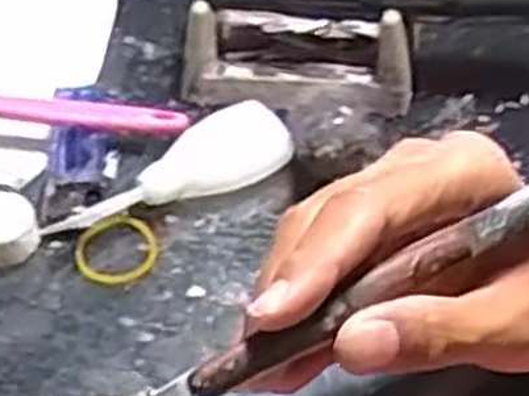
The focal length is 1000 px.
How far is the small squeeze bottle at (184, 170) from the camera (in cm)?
40.8
